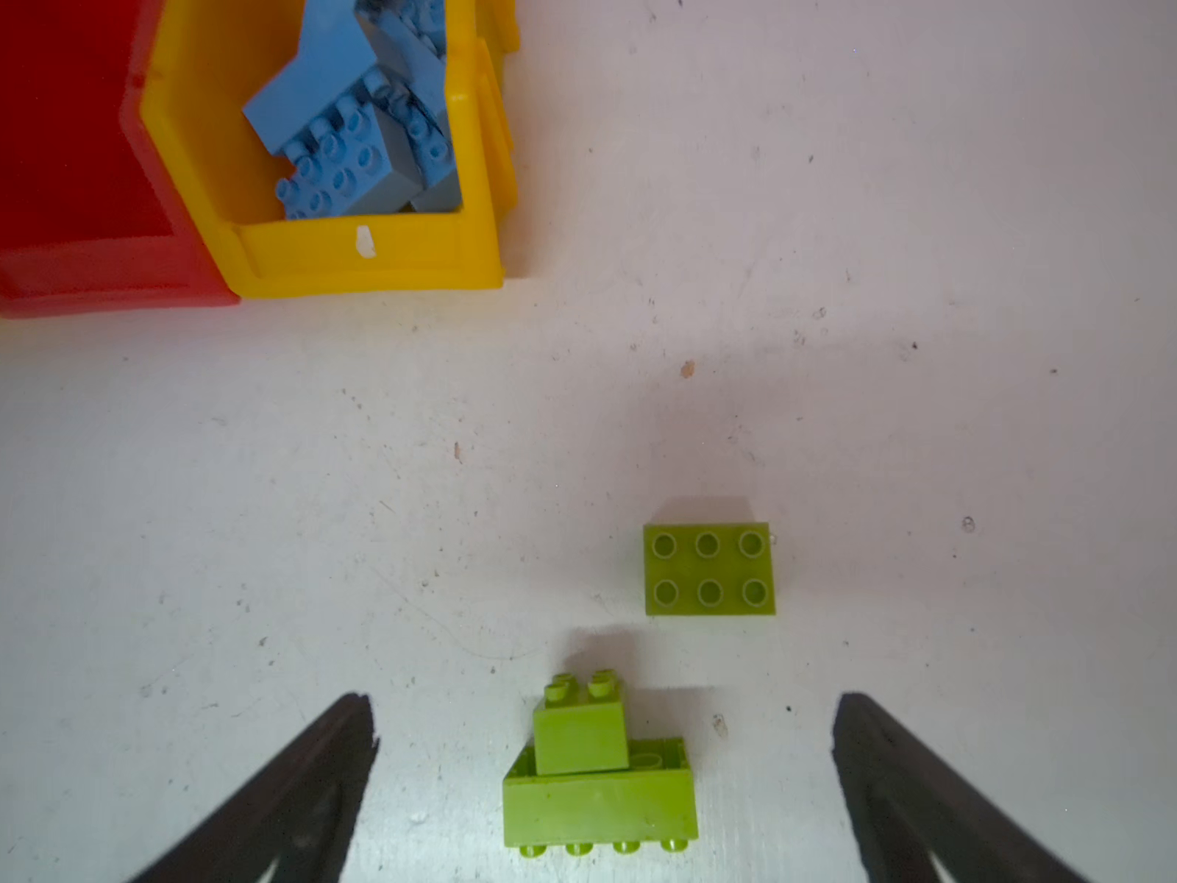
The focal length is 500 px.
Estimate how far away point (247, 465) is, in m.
0.233
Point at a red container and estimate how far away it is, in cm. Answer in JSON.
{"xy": [54, 215], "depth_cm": 24.4}
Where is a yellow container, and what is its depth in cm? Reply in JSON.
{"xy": [225, 44], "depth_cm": 20.3}
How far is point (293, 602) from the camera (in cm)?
21.8
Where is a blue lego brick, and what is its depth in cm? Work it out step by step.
Position in the image: (357, 176)
Edges: (295, 159), (411, 152)
Apparent size = sqrt((411 - 295)^2 + (159 - 152)^2) = 116 px
Physical size: about 5.2 cm
Depth = focal length * physical size / apparent size = 500 * 5.2 / 116 = 22.4 cm
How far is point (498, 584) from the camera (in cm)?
21.1
